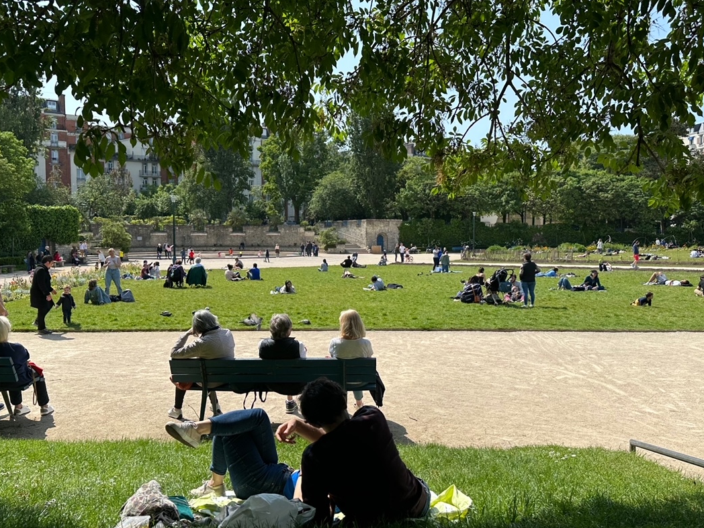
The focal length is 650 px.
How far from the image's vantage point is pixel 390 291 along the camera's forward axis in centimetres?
2254

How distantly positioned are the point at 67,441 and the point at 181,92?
11.2ft

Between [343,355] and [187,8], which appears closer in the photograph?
[187,8]

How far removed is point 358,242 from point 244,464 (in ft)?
201

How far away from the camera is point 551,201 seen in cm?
5914

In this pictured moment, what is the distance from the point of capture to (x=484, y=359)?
34.2 feet

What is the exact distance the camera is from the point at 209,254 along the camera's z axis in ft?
190

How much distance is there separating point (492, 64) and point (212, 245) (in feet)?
203

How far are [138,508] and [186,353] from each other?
124 inches

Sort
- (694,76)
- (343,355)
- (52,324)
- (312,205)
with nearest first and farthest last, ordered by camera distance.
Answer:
1. (694,76)
2. (343,355)
3. (52,324)
4. (312,205)

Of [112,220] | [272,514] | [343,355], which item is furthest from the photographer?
[112,220]

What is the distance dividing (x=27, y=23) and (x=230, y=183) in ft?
235

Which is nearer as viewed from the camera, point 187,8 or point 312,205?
point 187,8

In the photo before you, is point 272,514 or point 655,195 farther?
point 655,195

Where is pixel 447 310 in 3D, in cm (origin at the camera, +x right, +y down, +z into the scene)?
(243, 119, 1670)

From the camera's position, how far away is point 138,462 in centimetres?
517

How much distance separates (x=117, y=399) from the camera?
25.6ft

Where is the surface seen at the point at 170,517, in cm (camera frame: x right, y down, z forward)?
(-99, 139, 356)

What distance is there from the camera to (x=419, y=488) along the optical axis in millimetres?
3723

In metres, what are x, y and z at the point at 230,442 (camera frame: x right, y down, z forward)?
(-0.73, 1.07, 3.90)

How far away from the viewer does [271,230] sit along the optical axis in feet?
223

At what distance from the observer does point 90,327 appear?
534 inches

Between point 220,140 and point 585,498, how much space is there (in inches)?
150
